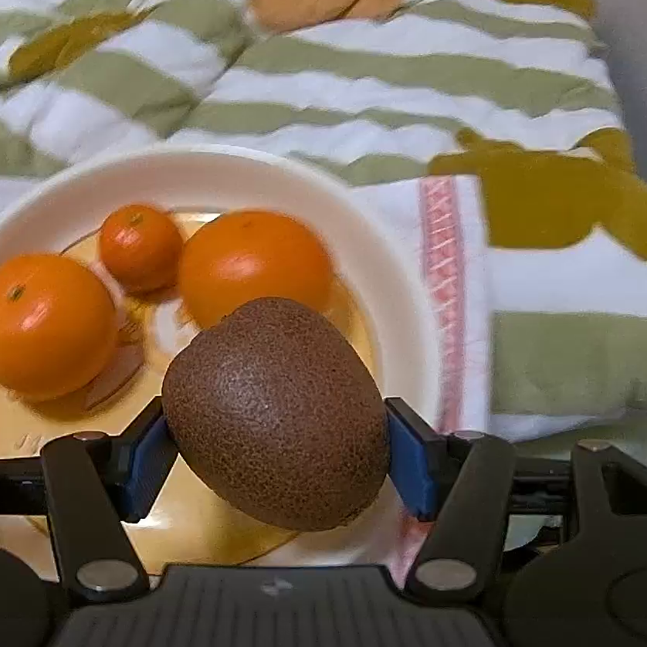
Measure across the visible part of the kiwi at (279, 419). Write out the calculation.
Real span ≈ 5.4 cm
Endpoints: (217, 324), (345, 522)
Apparent span = √((345 − 217)² + (522 − 324)²) = 236 px
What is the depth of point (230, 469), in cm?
11.8
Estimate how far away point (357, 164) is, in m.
0.48
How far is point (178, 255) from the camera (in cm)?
23.7
